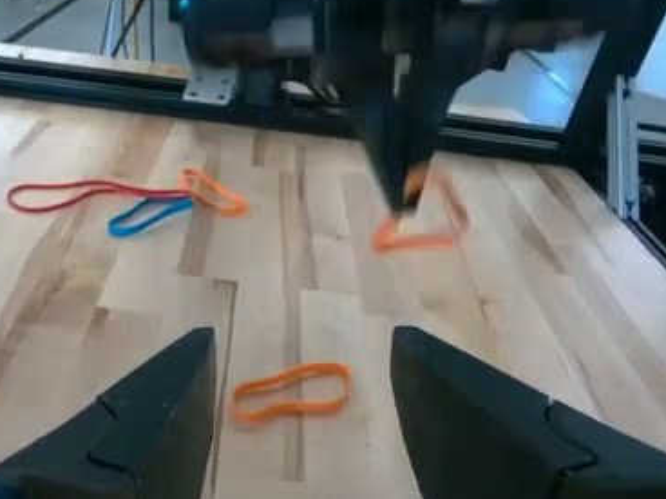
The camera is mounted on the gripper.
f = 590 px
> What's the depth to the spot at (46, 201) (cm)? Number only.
44.3
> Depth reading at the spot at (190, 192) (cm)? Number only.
49.1
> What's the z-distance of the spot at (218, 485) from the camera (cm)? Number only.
27.4
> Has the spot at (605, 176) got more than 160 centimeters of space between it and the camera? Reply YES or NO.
NO
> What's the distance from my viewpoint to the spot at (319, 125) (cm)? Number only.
64.4
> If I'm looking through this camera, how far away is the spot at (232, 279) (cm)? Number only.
40.8
